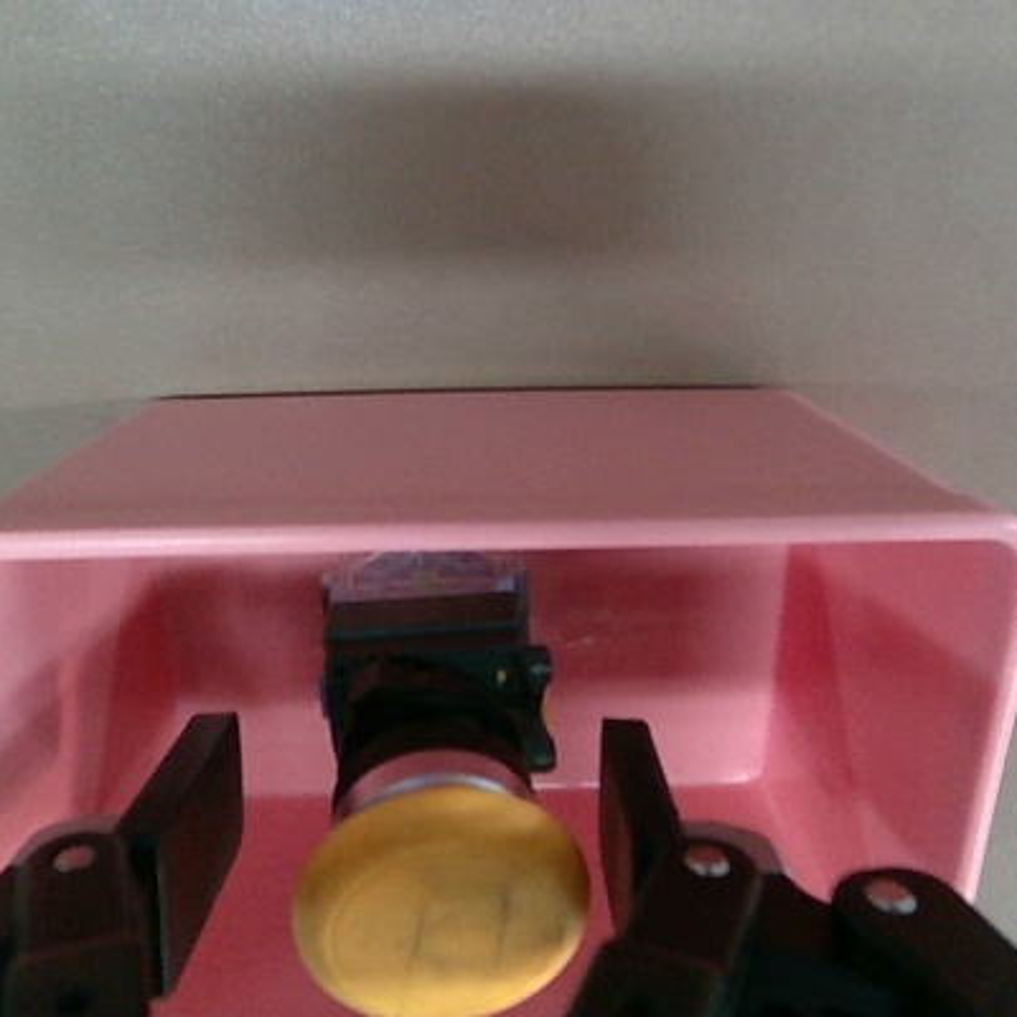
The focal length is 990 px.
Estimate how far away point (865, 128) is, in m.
0.17
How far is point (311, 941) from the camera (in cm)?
12.3
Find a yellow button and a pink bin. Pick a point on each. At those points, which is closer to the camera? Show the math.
Yellow button: at (443, 901), depth ≈ 12.1 cm
Pink bin: at (753, 583), depth ≈ 19.9 cm
Depths: 12.1 < 19.9
Closer: yellow button
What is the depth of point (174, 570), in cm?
19.5
